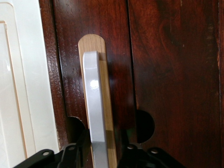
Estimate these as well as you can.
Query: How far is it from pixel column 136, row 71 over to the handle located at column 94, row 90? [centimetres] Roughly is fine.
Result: Somewhere around 6 cm.
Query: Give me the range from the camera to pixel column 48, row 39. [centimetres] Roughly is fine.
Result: It's 15 cm away.
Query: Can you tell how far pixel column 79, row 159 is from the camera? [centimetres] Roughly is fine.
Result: Roughly 12 cm.
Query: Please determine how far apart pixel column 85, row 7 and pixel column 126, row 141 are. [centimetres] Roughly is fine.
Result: Roughly 14 cm.
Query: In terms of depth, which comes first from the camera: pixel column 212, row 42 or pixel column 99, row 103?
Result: Pixel column 99, row 103, it seems.
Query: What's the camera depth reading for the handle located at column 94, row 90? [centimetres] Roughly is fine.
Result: The camera is 12 cm from the handle located at column 94, row 90.
